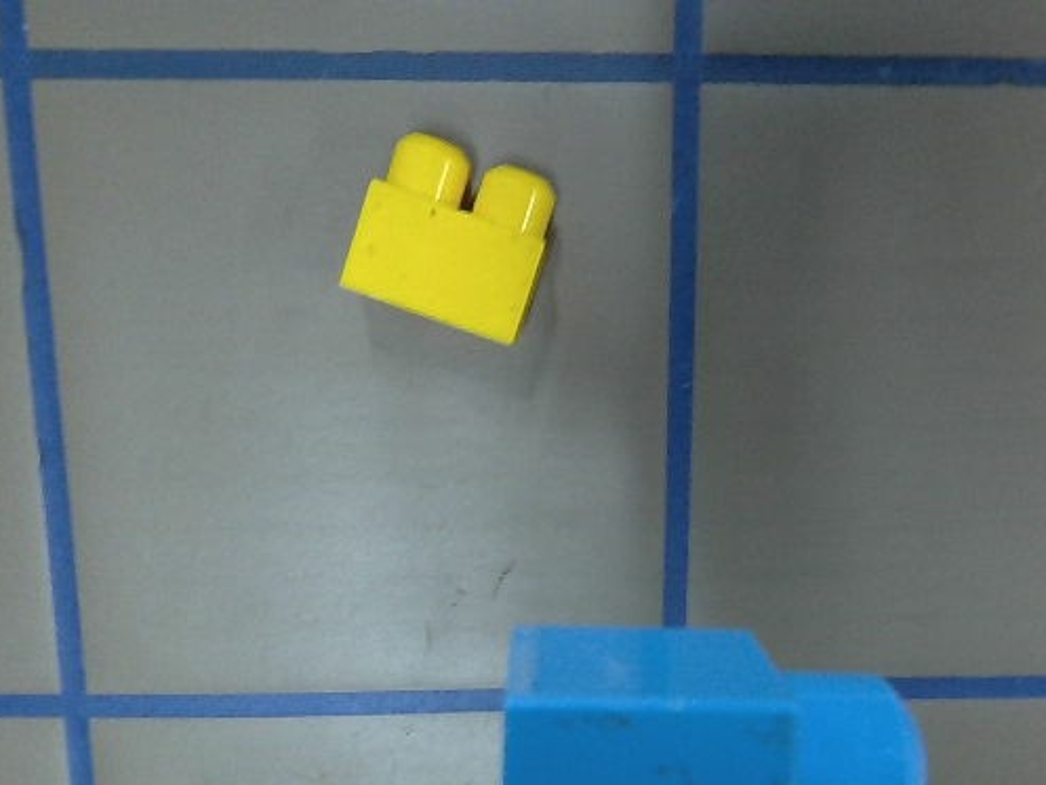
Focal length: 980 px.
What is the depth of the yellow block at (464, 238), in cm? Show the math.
Real span ≈ 6.6 cm
Edge pixels: (365, 204), (540, 265)
Span in pixels = √((540 − 365)² + (265 − 204)²) = 185 px
Depth = focal length × real span ÷ span in pixels = 980 × 6.6 ÷ 185 = 35.0 cm
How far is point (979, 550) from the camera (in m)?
0.407
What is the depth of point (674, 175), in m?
0.371
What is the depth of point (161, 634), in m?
0.387
